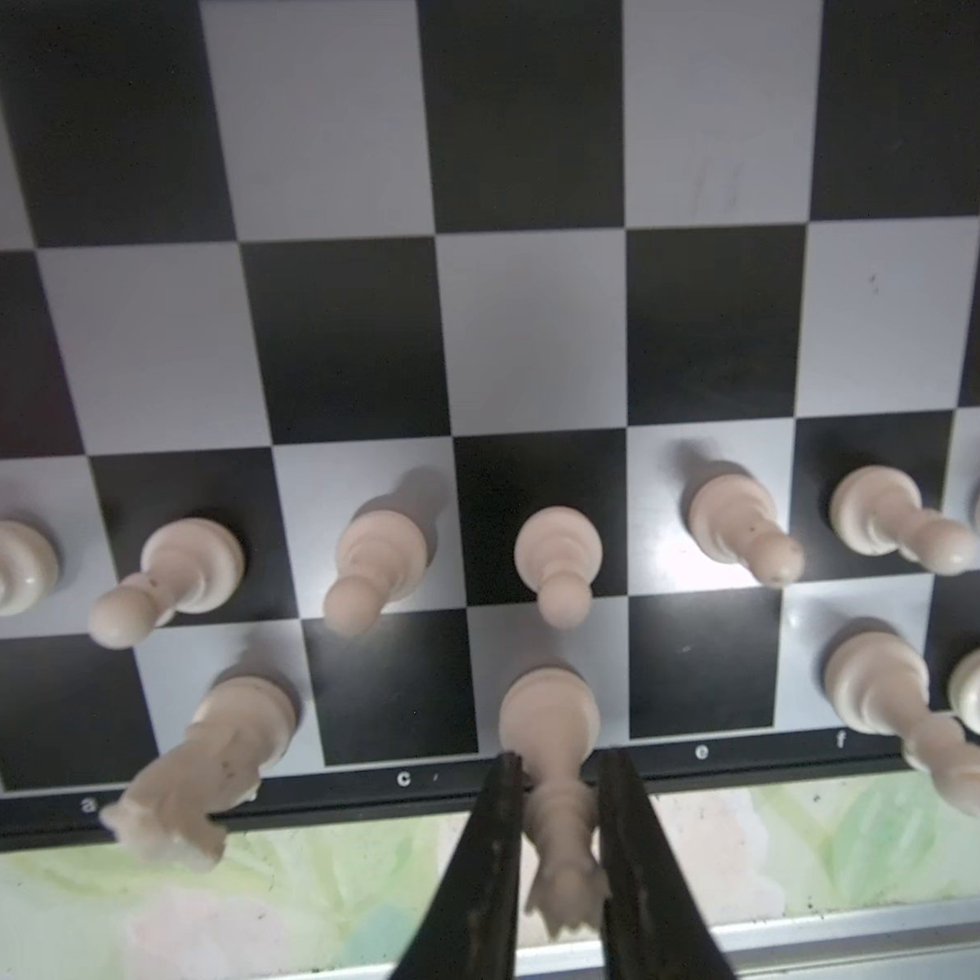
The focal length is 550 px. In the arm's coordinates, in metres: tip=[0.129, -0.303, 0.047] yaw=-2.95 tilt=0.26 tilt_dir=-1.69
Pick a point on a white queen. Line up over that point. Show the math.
White queen: pixel (553, 720)
Going straight down, the gripper lands at: (559, 790)
Gap right in the image ≈ -0.001 m
Gap up in the image ≈ 0.006 m
Image right, in the arm's axes = (cos(yaw), sin(yaw)) = (cos(-2.95), sin(-2.95)) = (-0.982, -0.190)
Image up, in the arm's axes = (-sin(yaw), cos(yaw)) = (0.190, -0.982)
Move = gap right × image right + gap up × image up = -0.001 × (-0.982, -0.190) + 0.006 × (0.190, -0.982) = (0.002, -0.006) m
Target = tip + move = (0.129, -0.303) + (0.002, -0.006) = (0.131, -0.309) m
Distance to move = √(0.002² + (-0.006)²) = 0.006 m
Lined up before moving (within 0.02 m)? 0.006 < 0.02, so yes
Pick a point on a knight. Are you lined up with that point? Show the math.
Knight: pixel (226, 737)
Going straight down, the gripper lands at: (559, 790)
Gap right in the image ≈ -0.058 m
Gap up in the image ≈ 0.007 m
Image right, in the arm's axes = (cos(yaw), sin(yaw)) = (cos(-2.95), sin(-2.95)) = (-0.982, -0.190)
Image up, in the arm's axes = (-sin(yaw), cos(yaw)) = (0.190, -0.982)
Move = gap right × image right + gap up × image up = -0.058 × (-0.982, -0.190) + 0.007 × (0.190, -0.982) = (0.058, 0.004) m
Target = tip + move = (0.129, -0.303) + (0.058, 0.004) = (0.187, -0.299) m
Distance to move = √(0.058² + 0.004²) = 0.058 m
Lined up (within 0.02 m)? 0.058 ≥ 0.02, so no
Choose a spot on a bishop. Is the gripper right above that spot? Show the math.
Bishop: pixel (879, 688)
Going straight down, the gripper lands at: (559, 790)
Gap right in the image ≈ 0.063 m
Gap up in the image ≈ 0.009 m
Image right, in the arm's axes = (cos(yaw), sin(yaw)) = (cos(-2.95), sin(-2.95)) = (-0.982, -0.190)
Image up, in the arm's axes = (-sin(yaw), cos(yaw)) = (0.190, -0.982)
Move = gap right × image right + gap up × image up = 0.063 × (-0.982, -0.190) + 0.009 × (0.190, -0.982) = (-0.060, -0.021) m
Target = tip + move = (0.129, -0.303) + (-0.060, -0.021) = (0.069, -0.324) m
Distance to move = √((-0.060)² + (-0.021)²) = 0.064 m
Lined up (within 0.02 m)? 0.064 ≥ 0.02, so no
